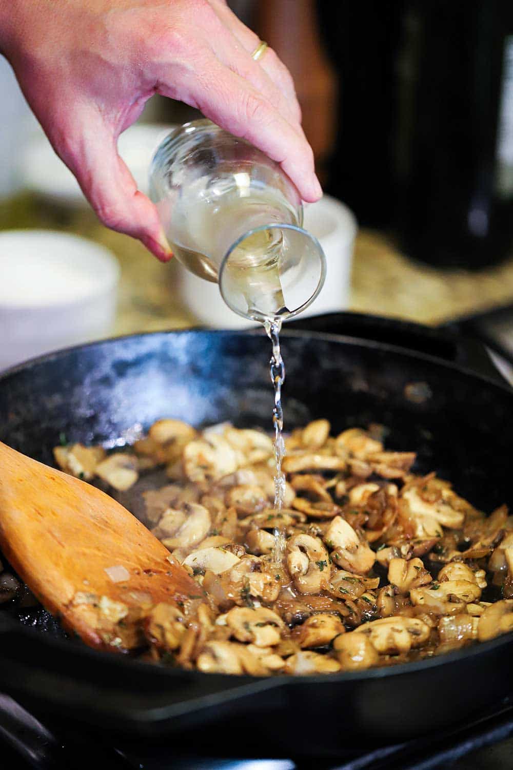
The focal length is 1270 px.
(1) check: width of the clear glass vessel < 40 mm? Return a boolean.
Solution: False
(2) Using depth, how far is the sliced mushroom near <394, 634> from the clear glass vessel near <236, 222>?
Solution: ~192 mm
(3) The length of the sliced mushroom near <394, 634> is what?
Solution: ~33 mm
